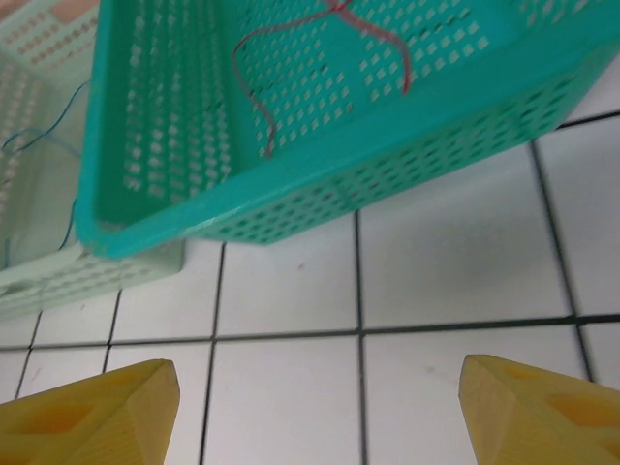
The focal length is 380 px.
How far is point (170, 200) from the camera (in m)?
0.214
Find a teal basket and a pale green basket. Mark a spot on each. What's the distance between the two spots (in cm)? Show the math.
Teal basket: at (175, 167), depth ≈ 22.9 cm
Pale green basket: at (46, 52), depth ≈ 44.9 cm
Offset across the image ≈ 29.2 cm
Depth offset = 44.9 - 22.9 = 22.0 cm
Total distance = sqrt(offset across the image^2 + depth offset^2) = sqrt(29.2^2 + 22.0^2) = 36.6 cm
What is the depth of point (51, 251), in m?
0.362
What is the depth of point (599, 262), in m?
0.171
